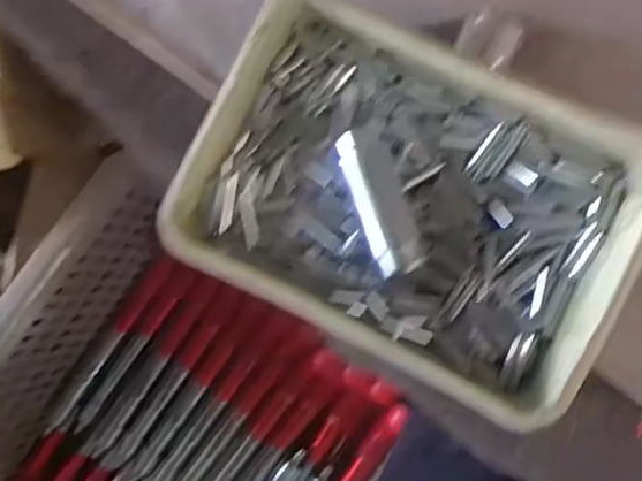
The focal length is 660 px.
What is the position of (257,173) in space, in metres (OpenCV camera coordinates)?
(-0.031, -0.033, 0.328)

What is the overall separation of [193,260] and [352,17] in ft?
0.444

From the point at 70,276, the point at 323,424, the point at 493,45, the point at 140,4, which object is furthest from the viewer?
the point at 323,424

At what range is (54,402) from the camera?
879 mm

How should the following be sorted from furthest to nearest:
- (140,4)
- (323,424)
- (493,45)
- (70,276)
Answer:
(323,424), (70,276), (140,4), (493,45)

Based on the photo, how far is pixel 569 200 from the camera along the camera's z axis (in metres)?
0.316

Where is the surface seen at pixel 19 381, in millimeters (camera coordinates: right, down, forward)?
(-349, 163, 761)

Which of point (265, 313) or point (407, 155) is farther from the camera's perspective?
point (265, 313)

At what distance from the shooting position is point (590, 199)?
0.317 metres

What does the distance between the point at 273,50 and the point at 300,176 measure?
2.46 inches

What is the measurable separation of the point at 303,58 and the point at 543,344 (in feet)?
0.606

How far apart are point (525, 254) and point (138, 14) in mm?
239

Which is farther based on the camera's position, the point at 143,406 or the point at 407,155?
the point at 143,406

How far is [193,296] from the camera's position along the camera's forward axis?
875mm

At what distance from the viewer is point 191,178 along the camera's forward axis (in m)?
0.313

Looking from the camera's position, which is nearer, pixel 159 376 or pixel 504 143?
pixel 504 143

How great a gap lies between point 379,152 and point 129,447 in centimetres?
71.6

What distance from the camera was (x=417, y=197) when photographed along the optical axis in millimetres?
334

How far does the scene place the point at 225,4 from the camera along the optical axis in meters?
0.358

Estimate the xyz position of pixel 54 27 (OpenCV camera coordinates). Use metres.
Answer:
(-0.151, -0.121, 0.374)

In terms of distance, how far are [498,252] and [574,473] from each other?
11.4 cm

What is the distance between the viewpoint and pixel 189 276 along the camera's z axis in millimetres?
875

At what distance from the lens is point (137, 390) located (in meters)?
0.882
